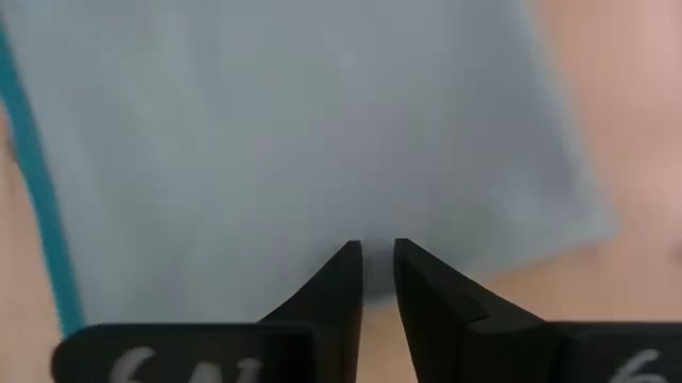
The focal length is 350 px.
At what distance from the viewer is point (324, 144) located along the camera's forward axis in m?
0.117

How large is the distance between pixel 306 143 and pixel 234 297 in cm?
5.7

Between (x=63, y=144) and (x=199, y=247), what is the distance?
6.0 centimetres

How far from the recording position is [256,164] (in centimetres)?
11.7

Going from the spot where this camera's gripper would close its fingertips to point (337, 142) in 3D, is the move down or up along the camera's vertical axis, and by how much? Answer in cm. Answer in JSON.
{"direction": "up", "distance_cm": 3.7}

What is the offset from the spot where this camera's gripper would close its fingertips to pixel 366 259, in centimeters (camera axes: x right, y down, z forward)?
(-0.3, 0.2, 0.6)

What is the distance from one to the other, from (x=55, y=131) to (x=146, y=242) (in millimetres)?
50

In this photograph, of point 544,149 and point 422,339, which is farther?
point 544,149

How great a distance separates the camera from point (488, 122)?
0.117 meters

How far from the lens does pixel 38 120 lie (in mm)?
118

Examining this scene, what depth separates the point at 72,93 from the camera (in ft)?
0.388

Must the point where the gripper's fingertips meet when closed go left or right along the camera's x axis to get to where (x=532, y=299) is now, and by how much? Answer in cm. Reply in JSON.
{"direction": "right", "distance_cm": 5.3}

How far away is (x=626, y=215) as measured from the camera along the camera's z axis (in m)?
0.116

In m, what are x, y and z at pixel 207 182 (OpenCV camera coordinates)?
(-0.046, -0.004, 0.116)

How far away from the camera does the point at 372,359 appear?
114 millimetres

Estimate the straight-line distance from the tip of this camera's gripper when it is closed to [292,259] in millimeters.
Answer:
28

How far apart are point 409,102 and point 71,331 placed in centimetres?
13.7

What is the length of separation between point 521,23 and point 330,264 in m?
0.106

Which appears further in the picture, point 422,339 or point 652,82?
point 652,82

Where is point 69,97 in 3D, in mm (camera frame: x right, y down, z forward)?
(-95, -34, 118)

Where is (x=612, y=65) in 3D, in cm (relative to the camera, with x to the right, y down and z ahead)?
(9.3, -4.5, 11.8)

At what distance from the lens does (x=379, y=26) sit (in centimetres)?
11.9

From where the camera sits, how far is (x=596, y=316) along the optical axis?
0.114 m

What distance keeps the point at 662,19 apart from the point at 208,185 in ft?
0.546

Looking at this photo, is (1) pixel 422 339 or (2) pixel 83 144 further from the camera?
(2) pixel 83 144
